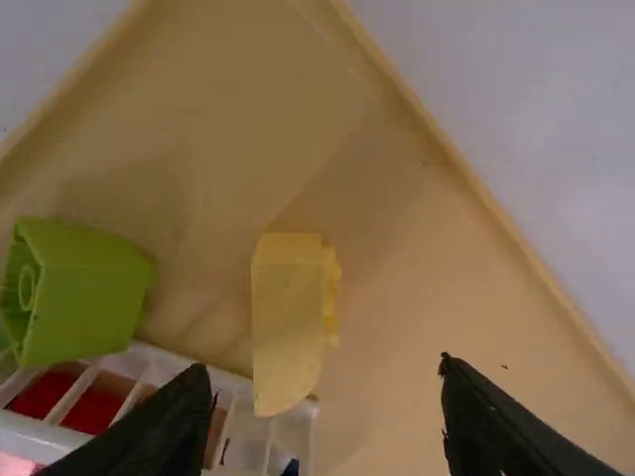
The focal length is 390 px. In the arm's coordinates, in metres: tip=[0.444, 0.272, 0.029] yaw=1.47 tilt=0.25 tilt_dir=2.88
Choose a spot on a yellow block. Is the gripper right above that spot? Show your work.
Yellow block: at (287, 327)
Where the gripper would land: (325, 346)
Offset right in the image ≈ -0.011 m
Offset up in the image ≈ 0.006 m
Image right, in the arm's axes = (cos(yaw), sin(yaw)) = (cos(1.47), sin(1.47)) = (0.101, 0.995)
Image up, in the arm's axes = (-sin(yaw), cos(yaw)) = (-0.995, 0.101)
Move = offset right × image right + offset up × image up = -0.011 × (0.101, 0.995) + 0.006 × (-0.995, 0.101) = (-0.007, -0.010) m
Goal = tip + move = (0.444, 0.272) + (-0.007, -0.010) = (0.437, 0.262) m
Length of the move = √((-0.007)² + (-0.010)²) = 0.012 m
Lined up (within 0.02 m)? 0.012 < 0.02, so yes
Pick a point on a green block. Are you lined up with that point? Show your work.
Green block: at (90, 297)
Where the gripper would land: (325, 346)
Offset right in the image ≈ -0.067 m
Offset up in the image ≈ 0.015 m
Image right, in the arm's axes = (cos(yaw), sin(yaw)) = (cos(1.47), sin(1.47)) = (0.101, 0.995)
Image up, in the arm's axes = (-sin(yaw), cos(yaw)) = (-0.995, 0.101)
Move = offset right × image right + offset up × image up = -0.067 × (0.101, 0.995) + 0.015 × (-0.995, 0.101) = (-0.022, -0.065) m
Goal = tip + move = (0.444, 0.272) + (-0.022, -0.065) = (0.422, 0.207) m
Length of the move = √((-0.022)² + (-0.065)²) = 0.069 m
Lined up (within 0.02 m)? 0.069 ≥ 0.02, so no
